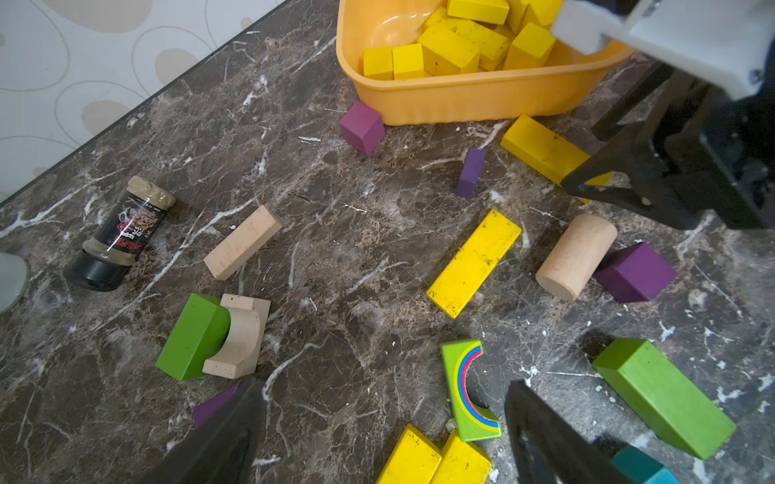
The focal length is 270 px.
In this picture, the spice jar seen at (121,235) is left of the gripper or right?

From the hand's current position, the spice jar seen at (121,235) is to the left.

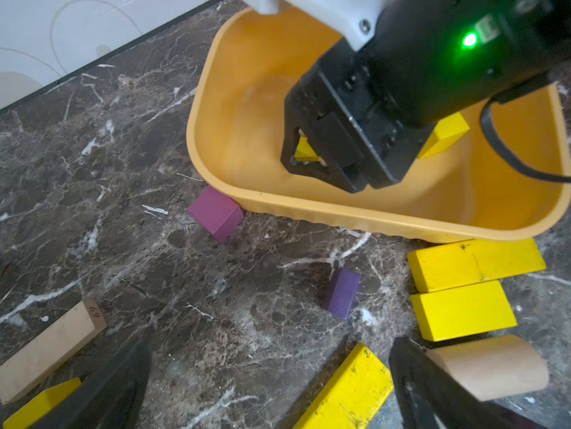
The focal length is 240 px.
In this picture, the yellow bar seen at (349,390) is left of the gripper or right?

From the hand's current position, the yellow bar seen at (349,390) is to the right.

